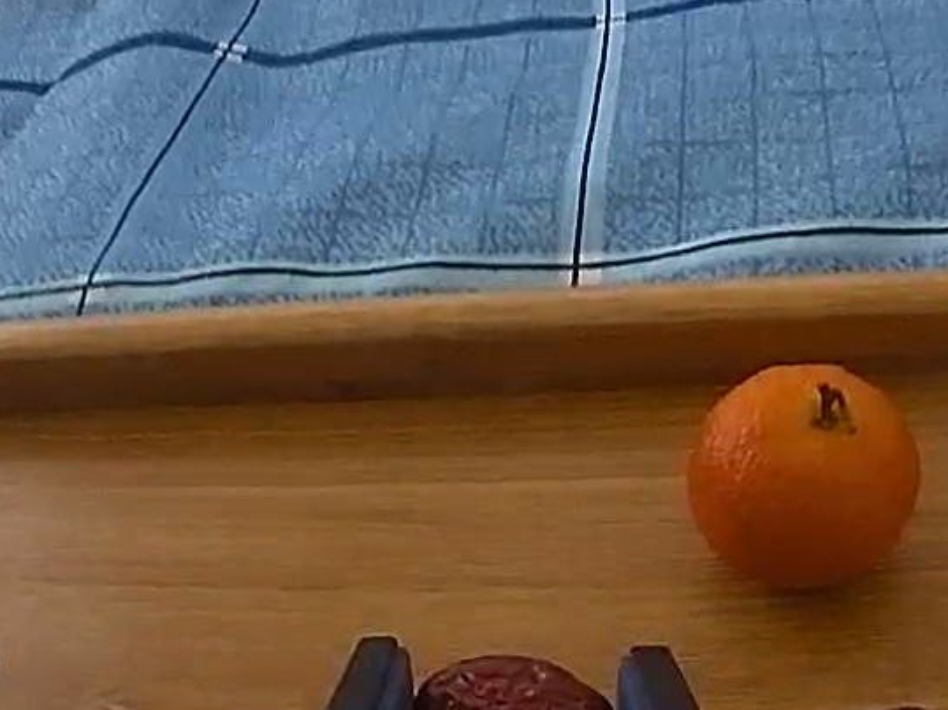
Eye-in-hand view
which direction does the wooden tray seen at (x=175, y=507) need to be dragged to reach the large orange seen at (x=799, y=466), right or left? Right
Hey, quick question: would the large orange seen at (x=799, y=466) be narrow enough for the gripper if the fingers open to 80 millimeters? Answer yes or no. Yes
